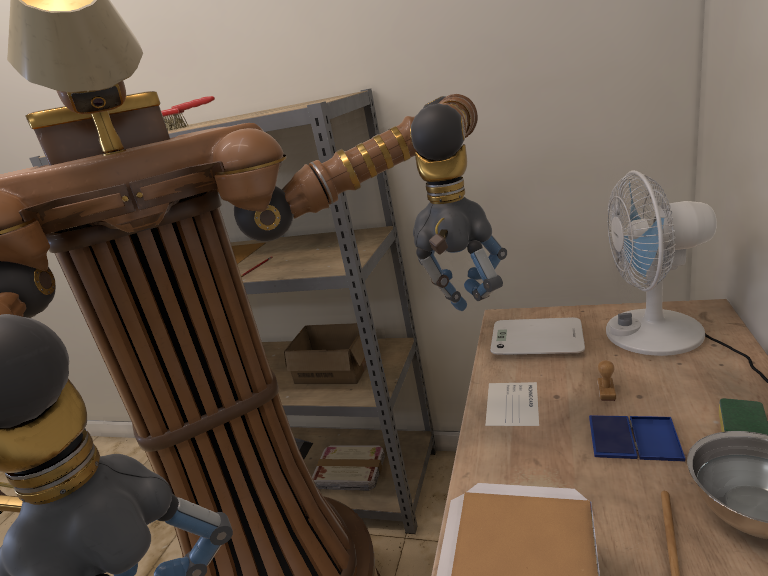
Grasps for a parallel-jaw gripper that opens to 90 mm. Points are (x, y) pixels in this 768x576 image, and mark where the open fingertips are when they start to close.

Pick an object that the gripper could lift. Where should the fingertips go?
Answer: [[587, 433], [639, 437]]

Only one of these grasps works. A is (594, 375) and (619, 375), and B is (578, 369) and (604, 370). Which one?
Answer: A

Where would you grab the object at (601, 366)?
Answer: [[593, 374], [619, 374]]

